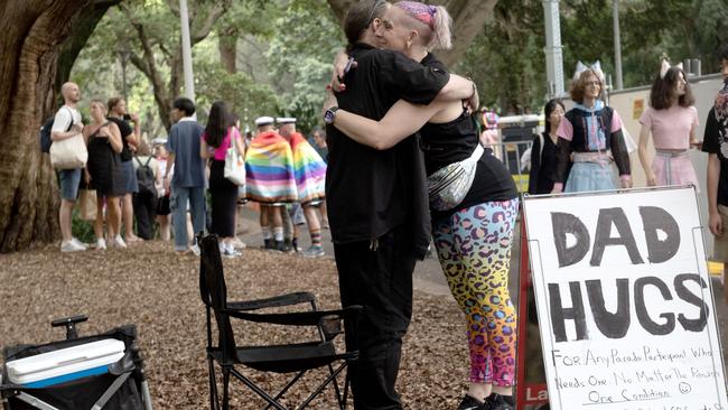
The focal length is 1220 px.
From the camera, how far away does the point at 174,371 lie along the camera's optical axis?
734cm

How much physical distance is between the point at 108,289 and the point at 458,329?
4167mm

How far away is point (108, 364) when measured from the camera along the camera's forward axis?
14.7ft

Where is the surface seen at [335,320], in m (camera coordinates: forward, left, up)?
(4.97, 0.12, -0.47)

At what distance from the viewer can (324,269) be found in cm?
1316

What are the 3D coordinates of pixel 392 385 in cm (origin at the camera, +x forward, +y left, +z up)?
(490, -11, -72)

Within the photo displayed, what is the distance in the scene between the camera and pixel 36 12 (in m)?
13.2

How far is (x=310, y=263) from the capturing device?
44.9ft

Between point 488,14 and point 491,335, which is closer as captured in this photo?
point 491,335

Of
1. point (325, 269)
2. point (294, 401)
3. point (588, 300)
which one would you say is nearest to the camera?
point (588, 300)

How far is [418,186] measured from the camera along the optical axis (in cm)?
480

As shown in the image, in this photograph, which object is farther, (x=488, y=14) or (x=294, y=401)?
(x=488, y=14)

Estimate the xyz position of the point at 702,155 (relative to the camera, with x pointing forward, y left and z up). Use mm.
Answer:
(11898, -3293, 484)

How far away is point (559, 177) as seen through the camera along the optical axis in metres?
9.77

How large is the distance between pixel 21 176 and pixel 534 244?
33.9ft

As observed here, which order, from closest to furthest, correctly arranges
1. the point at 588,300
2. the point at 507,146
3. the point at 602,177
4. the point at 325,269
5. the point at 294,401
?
the point at 588,300 → the point at 294,401 → the point at 602,177 → the point at 325,269 → the point at 507,146

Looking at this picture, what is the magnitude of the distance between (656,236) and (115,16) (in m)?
30.0

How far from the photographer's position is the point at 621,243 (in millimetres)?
4930

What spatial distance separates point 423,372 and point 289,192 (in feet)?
27.9

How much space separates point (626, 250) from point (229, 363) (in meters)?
1.65

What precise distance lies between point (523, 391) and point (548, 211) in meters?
0.77

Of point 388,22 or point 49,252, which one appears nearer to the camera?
point 388,22

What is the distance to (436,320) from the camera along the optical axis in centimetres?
898
